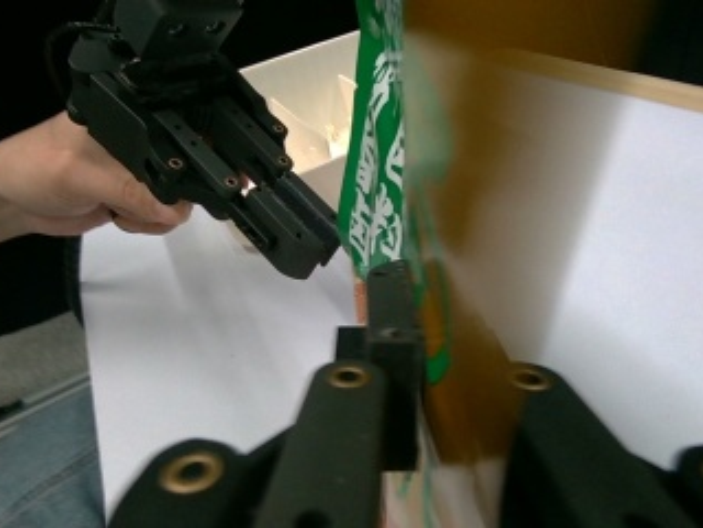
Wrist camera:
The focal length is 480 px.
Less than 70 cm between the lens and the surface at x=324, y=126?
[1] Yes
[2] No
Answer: [1]
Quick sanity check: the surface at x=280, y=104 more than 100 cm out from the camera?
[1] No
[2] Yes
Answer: [1]
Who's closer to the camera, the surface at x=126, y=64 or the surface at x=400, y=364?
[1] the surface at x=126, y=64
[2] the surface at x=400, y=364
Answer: [2]
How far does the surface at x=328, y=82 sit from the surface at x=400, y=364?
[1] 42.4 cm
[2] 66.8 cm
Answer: [1]
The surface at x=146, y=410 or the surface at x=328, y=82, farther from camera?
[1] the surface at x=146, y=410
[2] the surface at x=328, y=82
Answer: [2]
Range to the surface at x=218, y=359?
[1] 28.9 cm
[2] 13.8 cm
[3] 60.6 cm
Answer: [1]
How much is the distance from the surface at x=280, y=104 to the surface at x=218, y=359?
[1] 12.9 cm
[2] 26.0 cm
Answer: [2]
